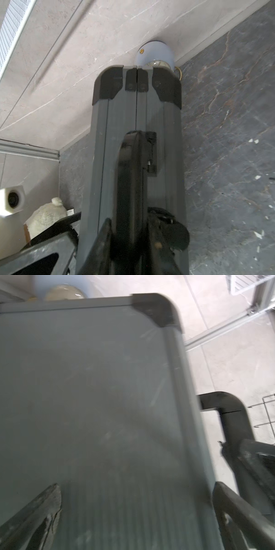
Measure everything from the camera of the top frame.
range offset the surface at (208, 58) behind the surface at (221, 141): 5.4 cm
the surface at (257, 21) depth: 29.8 cm
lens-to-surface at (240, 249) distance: 23.6 cm
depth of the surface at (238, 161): 26.3 cm
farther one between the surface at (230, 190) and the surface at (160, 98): the surface at (230, 190)
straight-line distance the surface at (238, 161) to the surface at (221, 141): 4.1 cm
